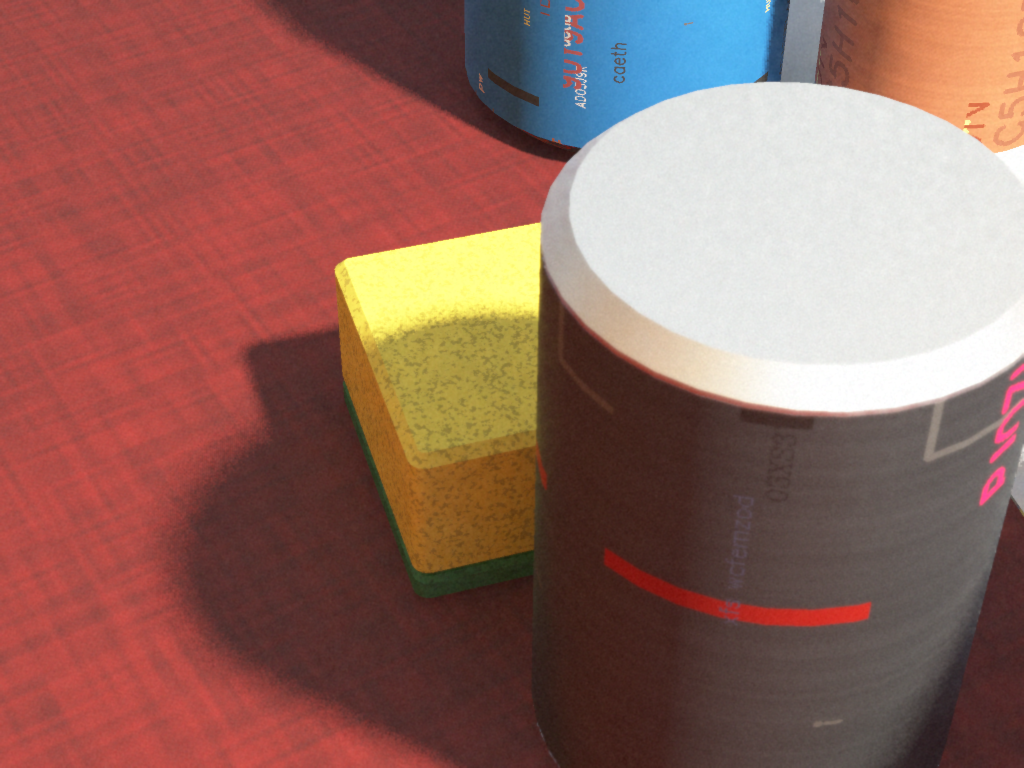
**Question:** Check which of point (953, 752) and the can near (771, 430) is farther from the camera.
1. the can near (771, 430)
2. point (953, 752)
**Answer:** 2.

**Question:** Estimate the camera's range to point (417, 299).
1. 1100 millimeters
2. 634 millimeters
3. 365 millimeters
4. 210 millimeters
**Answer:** 3.

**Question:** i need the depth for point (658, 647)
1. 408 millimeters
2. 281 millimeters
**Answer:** 2.

